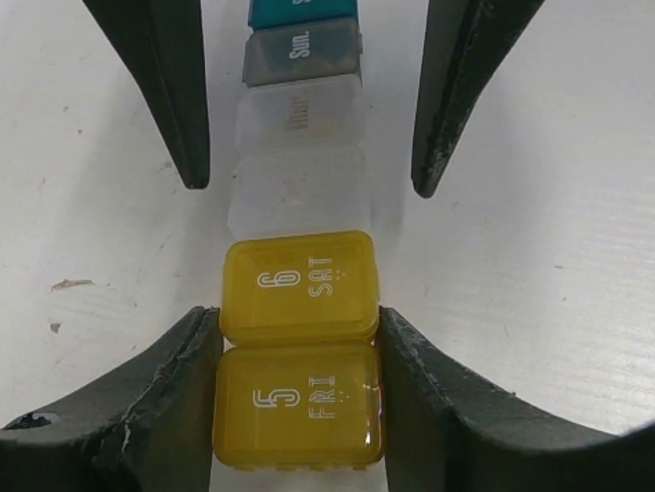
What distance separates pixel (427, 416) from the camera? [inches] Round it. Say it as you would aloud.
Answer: three inches
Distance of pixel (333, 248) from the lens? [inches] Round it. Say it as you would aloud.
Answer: six inches
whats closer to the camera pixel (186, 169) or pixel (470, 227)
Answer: pixel (186, 169)
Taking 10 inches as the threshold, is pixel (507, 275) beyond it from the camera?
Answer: no
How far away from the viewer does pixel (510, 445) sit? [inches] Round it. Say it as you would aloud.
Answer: two inches
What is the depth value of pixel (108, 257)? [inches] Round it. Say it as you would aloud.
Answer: eight inches
